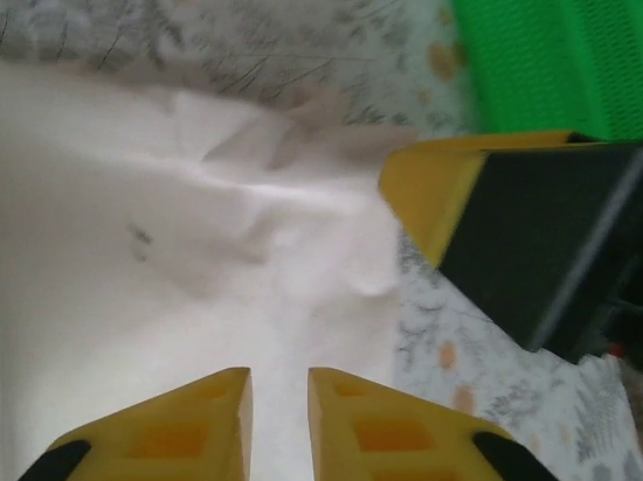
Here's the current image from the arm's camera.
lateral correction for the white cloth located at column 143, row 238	left
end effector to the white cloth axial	8 centimeters
